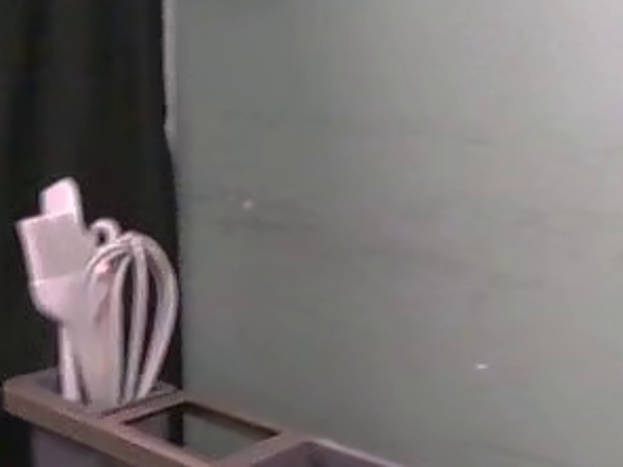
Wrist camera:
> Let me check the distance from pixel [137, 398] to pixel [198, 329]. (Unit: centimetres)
69.3 cm
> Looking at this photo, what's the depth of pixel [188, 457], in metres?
0.339 m
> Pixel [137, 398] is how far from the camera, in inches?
15.9 in
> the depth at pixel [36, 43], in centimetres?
96.4 cm
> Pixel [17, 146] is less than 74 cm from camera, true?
no
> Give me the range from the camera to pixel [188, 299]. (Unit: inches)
43.2 in
